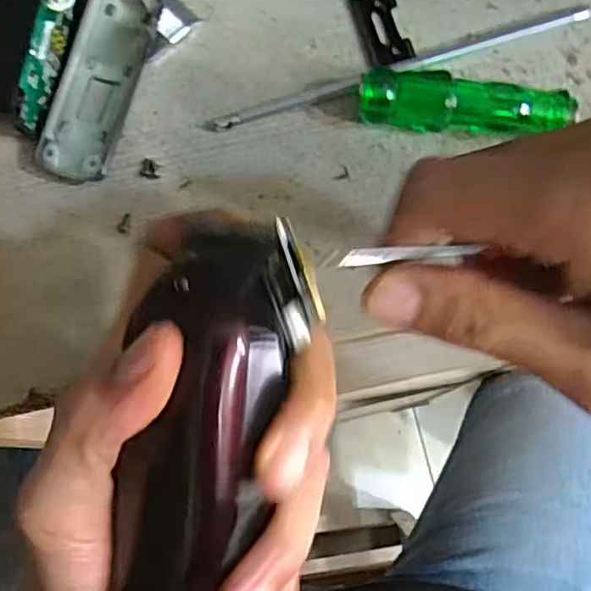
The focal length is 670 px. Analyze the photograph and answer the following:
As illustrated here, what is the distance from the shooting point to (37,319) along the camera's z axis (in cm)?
29.9

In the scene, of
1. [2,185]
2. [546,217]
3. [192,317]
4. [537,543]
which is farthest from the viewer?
[537,543]

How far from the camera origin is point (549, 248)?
162 millimetres

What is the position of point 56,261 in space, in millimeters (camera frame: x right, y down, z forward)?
(-109, -16, 303)

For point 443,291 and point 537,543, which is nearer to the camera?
point 443,291

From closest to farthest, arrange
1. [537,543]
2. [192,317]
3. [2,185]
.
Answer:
[192,317] < [2,185] < [537,543]

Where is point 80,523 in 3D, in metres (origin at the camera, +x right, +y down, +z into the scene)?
(-0.060, 0.064, 0.186)

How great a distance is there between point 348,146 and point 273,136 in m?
0.04

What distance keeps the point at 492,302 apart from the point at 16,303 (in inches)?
8.44

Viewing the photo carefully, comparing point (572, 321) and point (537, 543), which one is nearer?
point (572, 321)

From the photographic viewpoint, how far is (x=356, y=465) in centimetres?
116.6

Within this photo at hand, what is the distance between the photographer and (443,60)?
32.0 cm

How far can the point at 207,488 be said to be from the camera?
0.18m

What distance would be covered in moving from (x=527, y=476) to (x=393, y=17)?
0.44 m

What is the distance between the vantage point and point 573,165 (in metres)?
0.16

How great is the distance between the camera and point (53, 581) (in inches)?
7.57

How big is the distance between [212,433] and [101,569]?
0.187ft

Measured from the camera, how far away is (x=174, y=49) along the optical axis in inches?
12.72

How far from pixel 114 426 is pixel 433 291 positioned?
3.66 inches

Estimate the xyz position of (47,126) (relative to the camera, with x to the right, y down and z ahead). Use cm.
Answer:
(-11.4, -7.8, 30.6)

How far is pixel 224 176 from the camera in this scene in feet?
1.01

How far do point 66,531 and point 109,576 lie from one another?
2.4cm

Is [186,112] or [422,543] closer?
[186,112]
